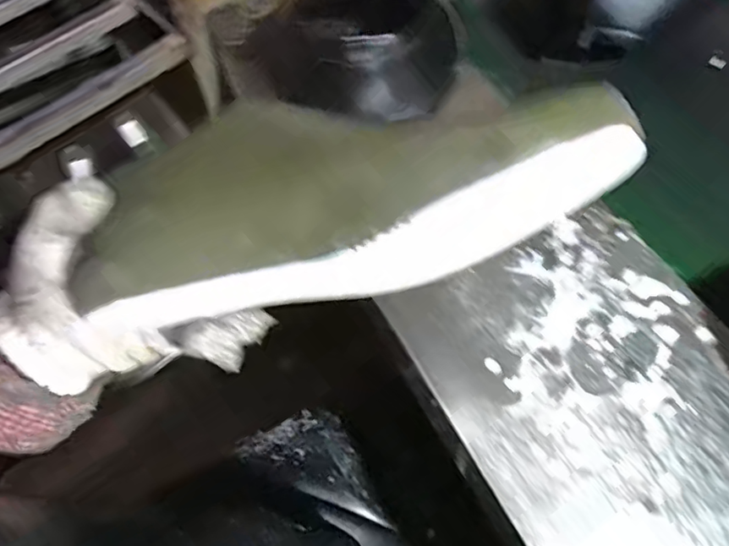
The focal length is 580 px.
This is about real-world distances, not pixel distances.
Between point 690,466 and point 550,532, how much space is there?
104 mm

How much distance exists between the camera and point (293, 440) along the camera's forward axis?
587mm

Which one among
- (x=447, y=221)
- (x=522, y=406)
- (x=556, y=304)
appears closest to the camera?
(x=447, y=221)

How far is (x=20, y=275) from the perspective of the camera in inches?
12.16

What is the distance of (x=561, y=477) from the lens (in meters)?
0.376

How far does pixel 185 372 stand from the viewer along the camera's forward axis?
2.134 feet

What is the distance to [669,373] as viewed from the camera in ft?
1.345

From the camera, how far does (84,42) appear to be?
631 mm

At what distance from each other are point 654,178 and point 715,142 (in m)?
0.076

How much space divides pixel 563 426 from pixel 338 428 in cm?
28.2

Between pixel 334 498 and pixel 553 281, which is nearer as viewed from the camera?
pixel 553 281

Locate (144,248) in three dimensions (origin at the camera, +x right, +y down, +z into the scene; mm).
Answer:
(-104, -12, 271)

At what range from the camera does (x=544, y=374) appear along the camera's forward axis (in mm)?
412

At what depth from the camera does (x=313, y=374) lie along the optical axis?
694 mm

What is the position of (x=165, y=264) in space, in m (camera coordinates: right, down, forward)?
(-0.093, -0.004, 0.270)

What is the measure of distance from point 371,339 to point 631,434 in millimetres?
356

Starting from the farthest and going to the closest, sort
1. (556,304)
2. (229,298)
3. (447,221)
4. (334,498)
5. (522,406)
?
(334,498), (556,304), (522,406), (229,298), (447,221)

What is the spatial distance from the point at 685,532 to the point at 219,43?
600mm

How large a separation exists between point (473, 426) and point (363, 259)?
190 mm

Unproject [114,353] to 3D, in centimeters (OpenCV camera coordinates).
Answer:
(-14.6, 4.7, 33.7)

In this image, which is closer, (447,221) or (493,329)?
(447,221)

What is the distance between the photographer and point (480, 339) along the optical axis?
42.3 cm

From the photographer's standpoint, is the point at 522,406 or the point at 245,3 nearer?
the point at 522,406
